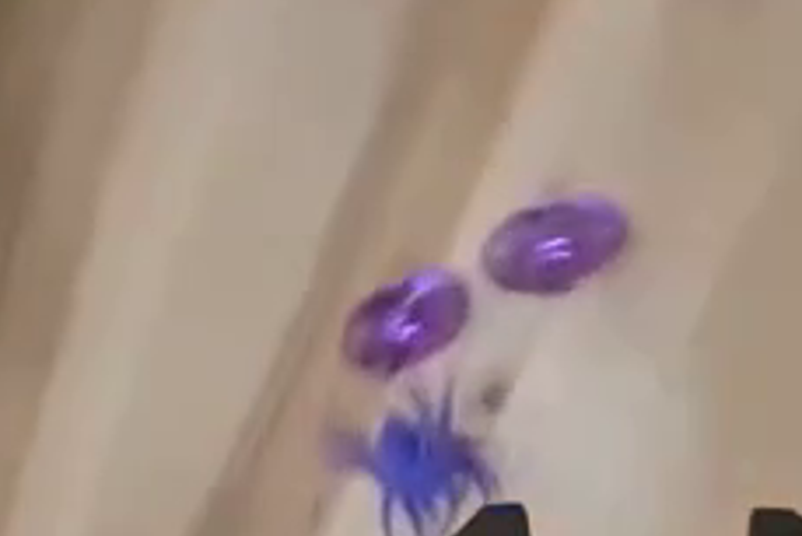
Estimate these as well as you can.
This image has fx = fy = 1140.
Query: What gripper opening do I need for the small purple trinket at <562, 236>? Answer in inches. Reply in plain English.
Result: To grasp the small purple trinket at <562, 236>, the gripper must open about 0.6 in.
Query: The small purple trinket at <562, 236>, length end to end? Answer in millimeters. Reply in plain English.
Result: The overall length of the small purple trinket at <562, 236> works out to 24 mm.
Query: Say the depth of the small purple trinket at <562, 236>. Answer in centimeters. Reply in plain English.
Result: In this image, the depth of the small purple trinket at <562, 236> is roughly 18.8 cm.
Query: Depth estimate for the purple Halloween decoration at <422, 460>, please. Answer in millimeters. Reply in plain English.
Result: The distance from the camera to the purple Halloween decoration at <422, 460> is 206 mm.
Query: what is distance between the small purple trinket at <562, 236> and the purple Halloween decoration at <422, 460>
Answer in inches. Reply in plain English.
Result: distance from the small purple trinket at <562, 236> to the purple Halloween decoration at <422, 460> is roughly 1.9 in
